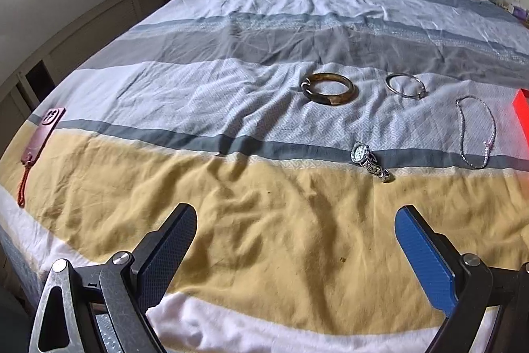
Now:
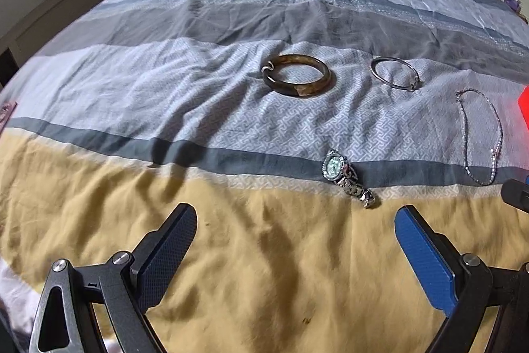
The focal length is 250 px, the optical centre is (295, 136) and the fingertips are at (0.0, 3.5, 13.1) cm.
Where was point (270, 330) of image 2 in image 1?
[317, 264]
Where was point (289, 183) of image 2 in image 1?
[327, 164]
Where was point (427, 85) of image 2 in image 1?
[431, 94]
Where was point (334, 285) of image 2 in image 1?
[363, 233]
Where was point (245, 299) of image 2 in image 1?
[299, 241]
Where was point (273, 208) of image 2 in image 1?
[317, 180]
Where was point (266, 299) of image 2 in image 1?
[315, 240]
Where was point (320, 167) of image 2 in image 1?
[349, 154]
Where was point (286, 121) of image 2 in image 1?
[322, 122]
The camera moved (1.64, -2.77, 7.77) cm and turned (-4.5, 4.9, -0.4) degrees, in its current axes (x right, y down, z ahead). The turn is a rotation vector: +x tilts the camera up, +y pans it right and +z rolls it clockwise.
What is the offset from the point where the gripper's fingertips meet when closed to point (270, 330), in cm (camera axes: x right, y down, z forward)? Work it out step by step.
In image 1: (317, 264)
Lens distortion: too large to triangulate
Estimated depth ≈ 12.0 cm
Right of the camera ≈ -1.6 cm
Down from the camera ≈ 12.1 cm
From the fingertips = (right, down, depth) - fingertips = (-1.6, 12.1, 12.0) - (0.0, 3.5, 13.1) = (-1.6, 8.6, -1.1) cm
Between the fingers? no
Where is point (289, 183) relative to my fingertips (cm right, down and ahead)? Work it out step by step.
In image 1: (327, 164)
Lens distortion: small
Without the rotation = (327, 164) rotated by (4.5, -4.9, 0.4) degrees = (305, 144)
Disparity in y = 144 - 183 = -39 px
Pixels from centre = 144 - 136 = 8 px
Depth = (focal length × move down - pixels from centre × move ahead) / disparity = (250 × (-2.77) - 8 × 7.77) / (-39) = (-692.5 - 62.16) / (-39) = -754.66 / (-39) = 19.4 cm
Right of the camera = (x - centre x) × depth / focal length = (289 - 295) × 19.4 / 250 = -0.5 cm
Down from the camera = (y - centre y) × depth / focal length = (183 - 136) × 19.4 / 250 = 3.6 cm
From the fingertips = (right, down, depth) - fingertips = (-0.5, 3.6, 19.4) - (0.0, 3.5, 13.1) = (-0.5, 0.1, 6.3) cm
Between the fingers? no
